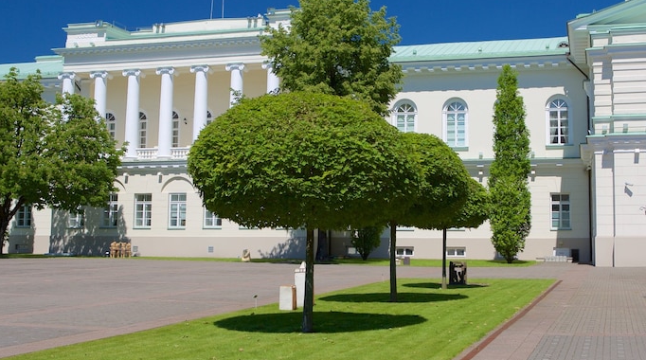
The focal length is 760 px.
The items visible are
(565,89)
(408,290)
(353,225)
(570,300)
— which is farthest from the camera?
(565,89)

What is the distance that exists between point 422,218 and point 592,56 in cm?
2030

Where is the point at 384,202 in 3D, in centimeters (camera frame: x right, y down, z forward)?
(101, 37, 1255)

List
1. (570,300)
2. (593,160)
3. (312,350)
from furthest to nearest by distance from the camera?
(593,160) → (570,300) → (312,350)

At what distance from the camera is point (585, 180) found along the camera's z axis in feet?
133

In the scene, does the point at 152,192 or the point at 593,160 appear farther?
the point at 152,192

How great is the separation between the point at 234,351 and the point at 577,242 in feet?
107

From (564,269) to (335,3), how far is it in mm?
16662

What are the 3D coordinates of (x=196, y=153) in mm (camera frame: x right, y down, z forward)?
(-2093, -434, 12813)

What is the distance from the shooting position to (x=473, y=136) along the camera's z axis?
4316 centimetres

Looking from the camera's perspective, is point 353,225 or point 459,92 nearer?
point 353,225

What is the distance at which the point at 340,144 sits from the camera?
11943 mm

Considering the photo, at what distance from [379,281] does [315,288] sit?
363 cm

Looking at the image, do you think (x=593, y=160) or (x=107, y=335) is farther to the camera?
(x=593, y=160)

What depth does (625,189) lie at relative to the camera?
109 ft

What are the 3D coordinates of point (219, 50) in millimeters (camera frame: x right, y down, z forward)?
(-6274, -7854, 46684)

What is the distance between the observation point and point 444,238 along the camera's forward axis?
23.0 metres

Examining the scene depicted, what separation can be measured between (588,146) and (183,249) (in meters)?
24.1

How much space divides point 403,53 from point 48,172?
73.3ft

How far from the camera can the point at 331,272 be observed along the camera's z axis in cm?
3079

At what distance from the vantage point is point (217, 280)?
25256 mm

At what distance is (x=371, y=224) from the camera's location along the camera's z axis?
13.2m

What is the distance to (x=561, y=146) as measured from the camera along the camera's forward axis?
4147 cm
